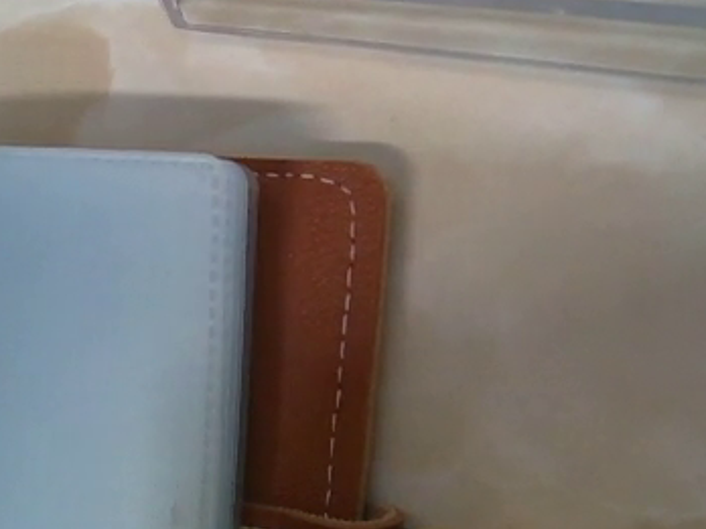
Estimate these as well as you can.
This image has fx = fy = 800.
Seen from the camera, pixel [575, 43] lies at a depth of 9.2 cm.
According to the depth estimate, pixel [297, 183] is 9.5 cm from the camera.
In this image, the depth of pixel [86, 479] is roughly 9.6 cm.
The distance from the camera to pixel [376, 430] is 9.7 cm.
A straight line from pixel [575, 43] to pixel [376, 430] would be 5.1 cm long.
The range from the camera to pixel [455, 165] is 9.6 cm.
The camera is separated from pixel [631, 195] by 8.9 cm.
